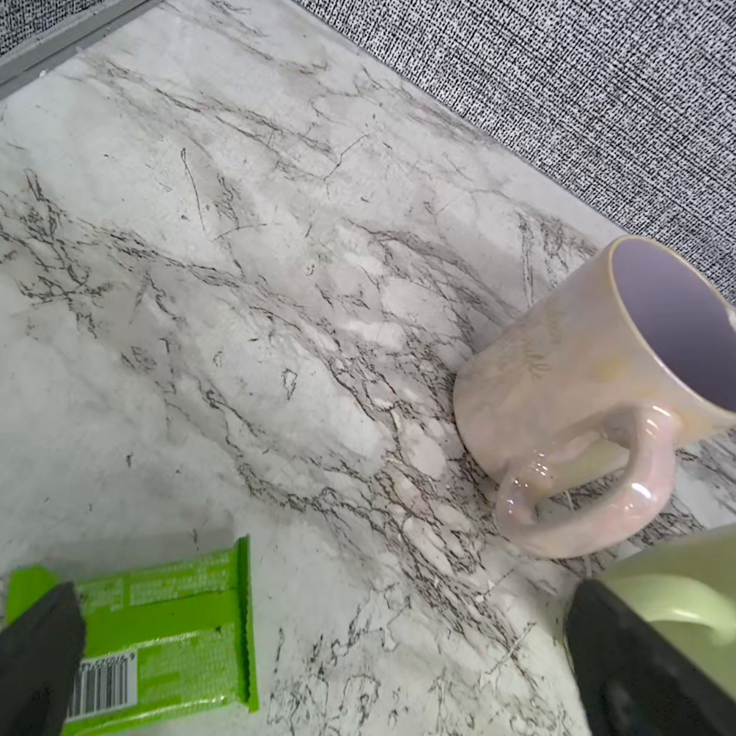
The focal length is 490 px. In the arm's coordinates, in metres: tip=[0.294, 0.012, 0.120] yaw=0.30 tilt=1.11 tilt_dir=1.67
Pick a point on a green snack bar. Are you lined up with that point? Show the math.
Green snack bar: pixel (160, 633)
Going straight down, the gripper lands at: (202, 654)
Offset right in the picture ≈ -0.015 m
Offset up in the picture ≈ 0.005 m
Picture right, in the arm's axes = (cos(yaw), sin(yaw)) = (cos(0.30), sin(0.30)) = (0.955, 0.296)
Picture up, in the arm's axes = (-sin(yaw), cos(yaw)) = (-0.296, 0.955)
Move = offset right * picture right + offset up * picture up = -0.015 * (0.955, 0.296) + 0.005 * (-0.296, 0.955) = (-0.016, 0.000) m
Target = tip + move = (0.294, 0.012) + (-0.016, 0.000) = (0.278, 0.012) m
Length of the move = sqrt((-0.016)^2 + 0.000^2) = 0.016 m
Lined up (within 0.02 m)? 0.016 < 0.02, so yes
